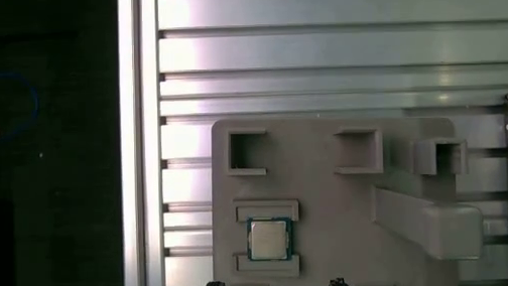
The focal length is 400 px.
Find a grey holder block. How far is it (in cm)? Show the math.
Pixel: (285, 267)
Endpoints: (235, 264), (298, 266)
Apparent span = √((298 − 235)² + (266 − 264)²) = 63 px
Actual span ≈ 5.5 cm
Depth = focal length × actual span ÷ apparent span = 400 × 5.5 ÷ 63 = 34.9 cm
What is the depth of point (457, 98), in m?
0.37
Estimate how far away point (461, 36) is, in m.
0.37
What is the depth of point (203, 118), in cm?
36.7
